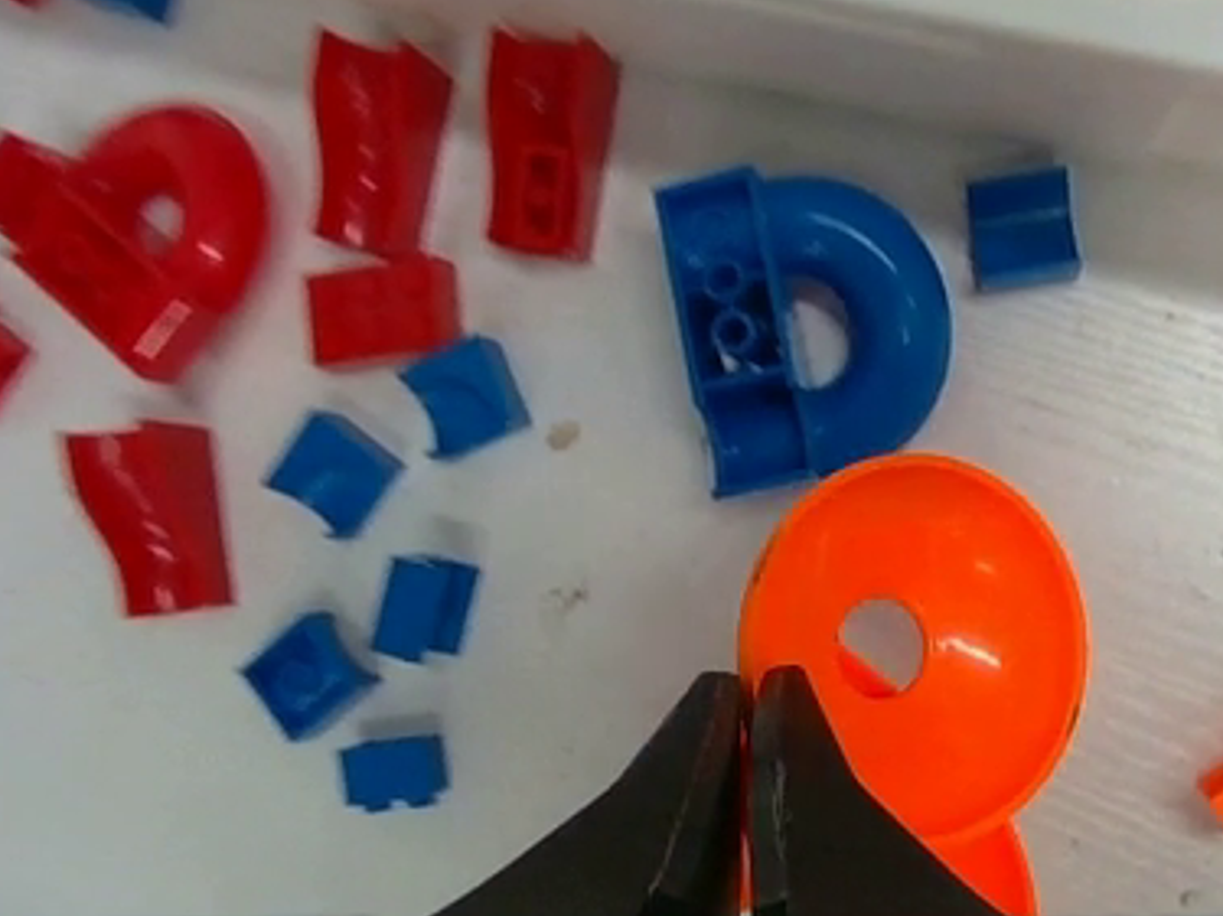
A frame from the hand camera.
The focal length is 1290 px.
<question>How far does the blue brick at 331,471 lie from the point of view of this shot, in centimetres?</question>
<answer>21.4 cm</answer>
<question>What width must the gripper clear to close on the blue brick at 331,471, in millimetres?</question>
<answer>16 mm</answer>
